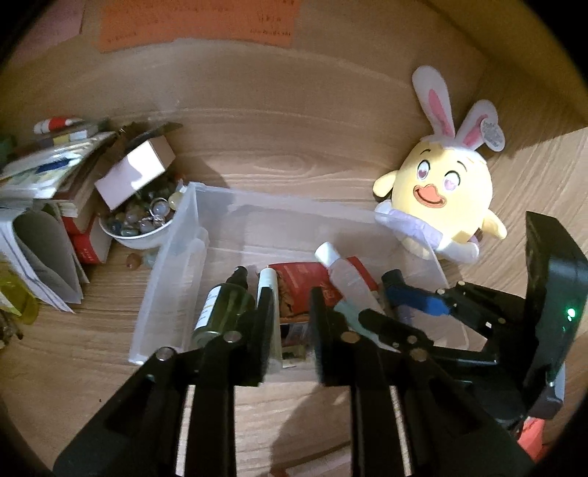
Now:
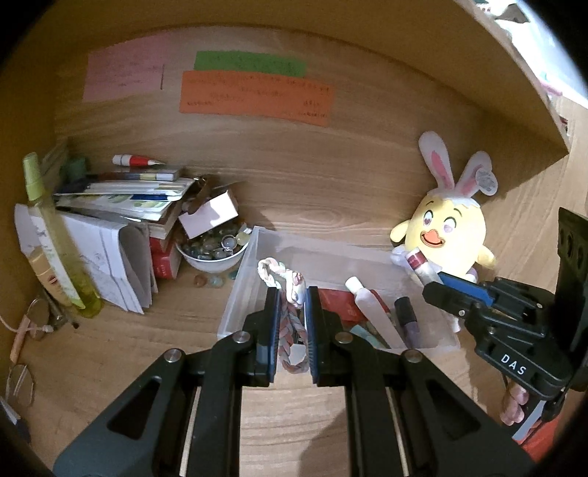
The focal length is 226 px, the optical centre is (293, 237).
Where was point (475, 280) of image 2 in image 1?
[477, 250]
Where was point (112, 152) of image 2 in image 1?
[34, 121]
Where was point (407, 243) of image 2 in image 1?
[396, 198]
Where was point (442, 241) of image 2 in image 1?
[442, 200]
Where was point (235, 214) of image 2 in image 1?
[162, 169]
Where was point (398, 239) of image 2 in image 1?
[383, 193]
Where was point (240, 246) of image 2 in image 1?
[173, 211]
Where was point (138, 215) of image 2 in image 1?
[33, 195]
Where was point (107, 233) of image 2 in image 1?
[5, 228]
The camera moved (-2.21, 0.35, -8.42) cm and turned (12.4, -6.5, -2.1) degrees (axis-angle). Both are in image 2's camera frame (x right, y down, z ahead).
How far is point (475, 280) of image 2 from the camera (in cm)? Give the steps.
Same point in image 1: (477, 250)
Lens distortion: too large to triangulate
Depth: about 28.1 cm
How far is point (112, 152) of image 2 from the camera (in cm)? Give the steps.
Same point in image 1: (34, 121)
Lens distortion: too large to triangulate
Depth: about 24.5 cm
